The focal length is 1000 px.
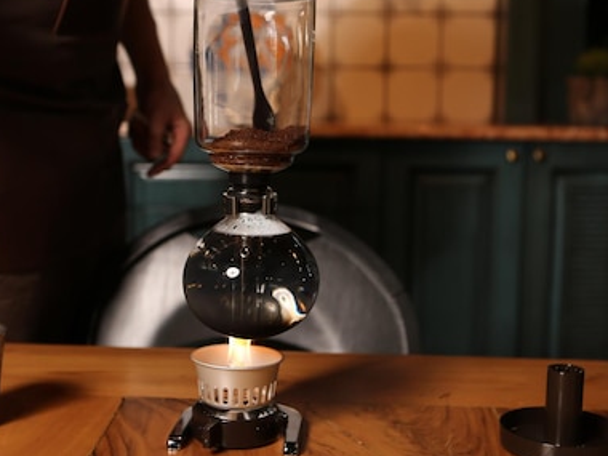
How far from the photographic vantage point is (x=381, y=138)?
2583 millimetres

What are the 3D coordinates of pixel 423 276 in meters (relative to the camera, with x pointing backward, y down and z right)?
(-2.66, 0.13, 0.31)

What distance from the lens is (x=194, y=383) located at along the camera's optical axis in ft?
3.18

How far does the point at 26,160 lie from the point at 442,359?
2.05ft

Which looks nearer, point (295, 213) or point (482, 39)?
point (295, 213)

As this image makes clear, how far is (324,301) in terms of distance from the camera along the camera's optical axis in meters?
1.27

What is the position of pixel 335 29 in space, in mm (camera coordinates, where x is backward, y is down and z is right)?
(-3110, -615, 96)

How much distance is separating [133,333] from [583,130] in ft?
5.36

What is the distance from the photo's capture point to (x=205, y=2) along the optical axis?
2.74 feet

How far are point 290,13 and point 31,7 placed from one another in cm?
54

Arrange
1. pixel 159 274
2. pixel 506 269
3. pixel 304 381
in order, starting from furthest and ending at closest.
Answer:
pixel 506 269 > pixel 159 274 > pixel 304 381

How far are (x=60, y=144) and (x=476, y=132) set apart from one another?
141cm

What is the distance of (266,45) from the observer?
850mm

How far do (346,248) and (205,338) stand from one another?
0.21m

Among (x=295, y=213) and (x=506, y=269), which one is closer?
(x=295, y=213)

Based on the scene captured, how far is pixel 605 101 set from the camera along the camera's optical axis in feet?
8.95

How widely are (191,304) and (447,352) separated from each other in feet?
6.27

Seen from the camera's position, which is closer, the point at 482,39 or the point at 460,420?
the point at 460,420

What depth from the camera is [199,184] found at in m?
2.60

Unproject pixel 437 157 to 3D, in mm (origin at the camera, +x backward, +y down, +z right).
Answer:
(-2595, -181, 342)

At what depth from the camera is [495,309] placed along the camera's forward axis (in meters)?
2.67

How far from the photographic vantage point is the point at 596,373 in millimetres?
1057

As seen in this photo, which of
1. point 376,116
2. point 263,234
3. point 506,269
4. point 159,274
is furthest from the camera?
point 376,116
